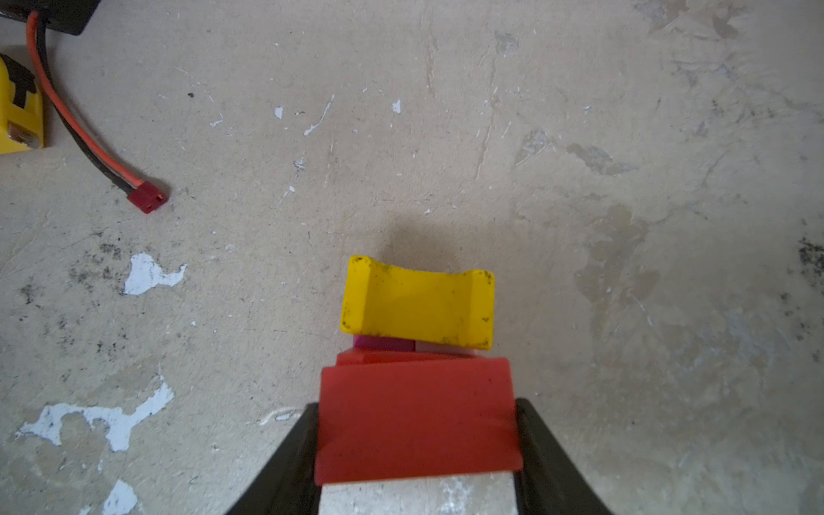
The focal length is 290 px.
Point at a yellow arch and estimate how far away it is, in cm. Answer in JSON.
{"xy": [416, 303], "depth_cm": 12.4}
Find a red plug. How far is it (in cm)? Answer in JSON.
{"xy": [147, 201], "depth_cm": 15.3}
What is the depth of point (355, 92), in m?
0.179
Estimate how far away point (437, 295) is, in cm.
12.4
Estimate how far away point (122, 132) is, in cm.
16.9
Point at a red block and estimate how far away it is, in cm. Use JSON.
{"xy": [416, 424], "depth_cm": 7.9}
